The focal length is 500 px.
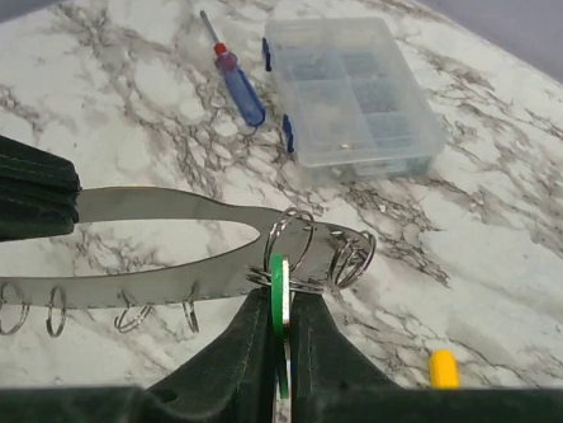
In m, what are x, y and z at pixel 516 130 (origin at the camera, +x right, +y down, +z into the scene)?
(0.250, -0.086, 0.518)

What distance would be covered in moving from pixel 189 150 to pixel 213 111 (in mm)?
59

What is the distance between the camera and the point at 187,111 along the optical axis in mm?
510

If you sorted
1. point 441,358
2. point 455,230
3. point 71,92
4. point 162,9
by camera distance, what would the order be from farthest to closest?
point 162,9 → point 71,92 → point 455,230 → point 441,358

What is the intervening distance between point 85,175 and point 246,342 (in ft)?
1.293

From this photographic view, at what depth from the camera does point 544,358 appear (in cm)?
35.9

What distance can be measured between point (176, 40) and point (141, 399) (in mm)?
591

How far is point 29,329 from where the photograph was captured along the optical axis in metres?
0.361

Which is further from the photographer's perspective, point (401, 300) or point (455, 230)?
point (455, 230)

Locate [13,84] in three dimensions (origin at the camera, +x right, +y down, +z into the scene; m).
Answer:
(-0.271, -0.128, 0.523)

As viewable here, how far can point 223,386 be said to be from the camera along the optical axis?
7.7cm

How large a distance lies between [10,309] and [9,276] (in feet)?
0.094

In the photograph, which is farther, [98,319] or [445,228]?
[445,228]

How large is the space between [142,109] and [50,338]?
245 millimetres

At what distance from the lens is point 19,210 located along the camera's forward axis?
0.399 ft

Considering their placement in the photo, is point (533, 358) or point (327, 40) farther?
point (327, 40)

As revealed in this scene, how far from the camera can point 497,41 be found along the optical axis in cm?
61.5

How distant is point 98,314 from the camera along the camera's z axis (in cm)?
37.1

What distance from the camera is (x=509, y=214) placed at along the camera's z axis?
0.445 m

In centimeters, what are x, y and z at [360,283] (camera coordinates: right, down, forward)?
(6.4, 5.8, 39.4)

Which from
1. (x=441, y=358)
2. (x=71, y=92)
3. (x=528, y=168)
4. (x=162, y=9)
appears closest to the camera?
(x=441, y=358)

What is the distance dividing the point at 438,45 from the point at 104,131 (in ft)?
1.316

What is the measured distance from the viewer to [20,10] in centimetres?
64.5
